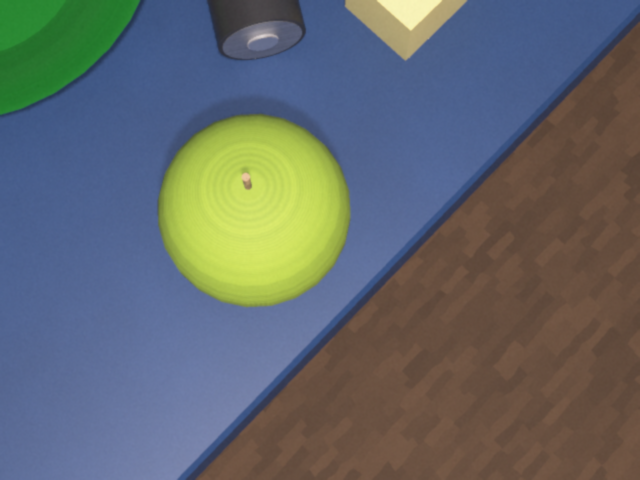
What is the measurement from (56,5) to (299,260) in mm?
151

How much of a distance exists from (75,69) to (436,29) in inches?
5.34

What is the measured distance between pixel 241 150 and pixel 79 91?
0.323 feet

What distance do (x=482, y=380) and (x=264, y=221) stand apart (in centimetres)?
98.0

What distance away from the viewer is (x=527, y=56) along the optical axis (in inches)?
16.32

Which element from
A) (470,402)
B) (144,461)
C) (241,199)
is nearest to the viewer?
(241,199)

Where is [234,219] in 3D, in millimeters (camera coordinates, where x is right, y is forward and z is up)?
(-27, 340, 6)

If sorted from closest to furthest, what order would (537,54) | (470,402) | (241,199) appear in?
1. (241,199)
2. (537,54)
3. (470,402)

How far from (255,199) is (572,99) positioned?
108.6cm

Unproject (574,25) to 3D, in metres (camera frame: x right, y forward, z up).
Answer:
(0.097, 0.417, 0.082)

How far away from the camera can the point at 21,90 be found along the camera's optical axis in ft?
1.29

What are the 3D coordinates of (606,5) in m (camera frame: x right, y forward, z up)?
(0.110, 0.419, 0.090)

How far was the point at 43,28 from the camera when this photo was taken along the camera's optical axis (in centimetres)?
41.4

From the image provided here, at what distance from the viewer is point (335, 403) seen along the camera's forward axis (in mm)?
1277

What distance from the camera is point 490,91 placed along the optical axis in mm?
411

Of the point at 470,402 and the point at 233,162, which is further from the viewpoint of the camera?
the point at 470,402

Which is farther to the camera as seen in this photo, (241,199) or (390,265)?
(390,265)

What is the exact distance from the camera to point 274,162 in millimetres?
344

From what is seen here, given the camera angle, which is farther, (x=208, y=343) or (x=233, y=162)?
(x=208, y=343)

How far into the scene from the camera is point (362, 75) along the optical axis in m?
0.41

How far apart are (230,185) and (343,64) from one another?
0.10 meters

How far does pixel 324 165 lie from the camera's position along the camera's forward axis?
1.160ft

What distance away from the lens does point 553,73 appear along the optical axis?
413mm
